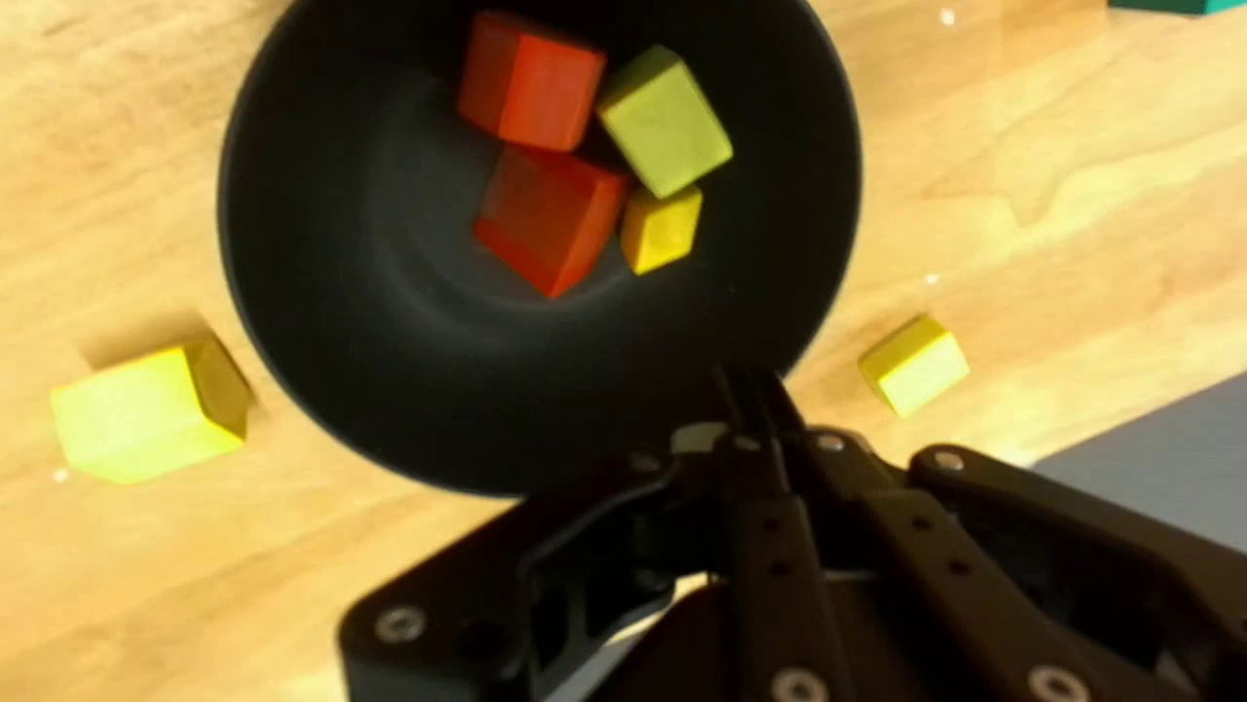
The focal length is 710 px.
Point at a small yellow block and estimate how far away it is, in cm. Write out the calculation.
Location: (661, 231)
Opposite edges: (621, 235), (696, 227)
Span in pixels = √((696 - 621)² + (235 - 227)²) = 75 px
Actual span ≈ 2.6 cm
Distance = focal length × actual span / span in pixels = 710 × 2.6 / 75 = 24.6 cm
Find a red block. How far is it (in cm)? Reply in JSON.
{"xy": [546, 87], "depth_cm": 19.6}
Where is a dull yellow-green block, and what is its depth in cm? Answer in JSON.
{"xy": [673, 126], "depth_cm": 21.3}
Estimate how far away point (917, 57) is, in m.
0.259
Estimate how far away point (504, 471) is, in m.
0.220
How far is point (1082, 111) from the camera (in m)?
0.289
